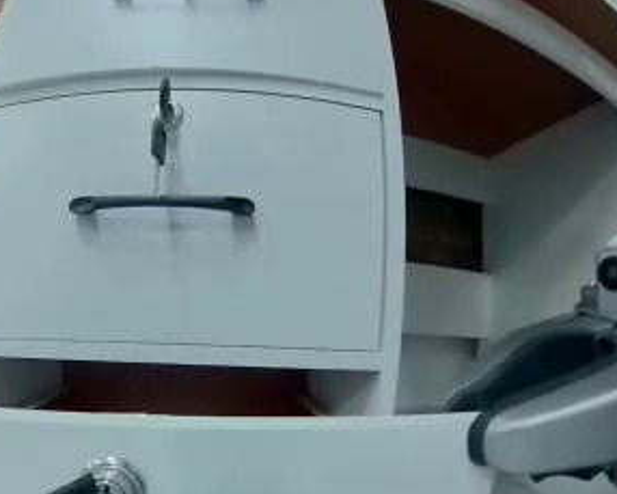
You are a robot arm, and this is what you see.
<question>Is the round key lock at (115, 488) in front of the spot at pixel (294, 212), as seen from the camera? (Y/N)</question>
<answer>Y</answer>
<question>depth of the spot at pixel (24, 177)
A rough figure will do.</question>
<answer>18cm</answer>
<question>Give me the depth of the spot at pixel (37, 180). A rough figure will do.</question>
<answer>18cm</answer>
